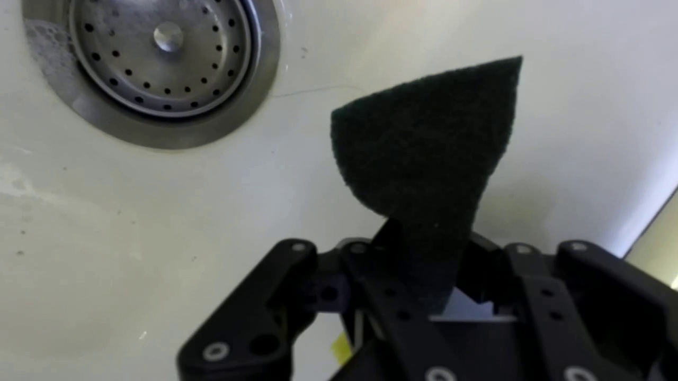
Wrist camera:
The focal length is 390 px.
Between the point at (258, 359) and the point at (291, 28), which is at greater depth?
The point at (291, 28).
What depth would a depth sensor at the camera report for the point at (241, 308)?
About 3.8 in.
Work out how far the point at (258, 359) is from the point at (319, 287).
About 1.1 in.
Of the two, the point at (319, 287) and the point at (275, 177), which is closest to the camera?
The point at (319, 287).
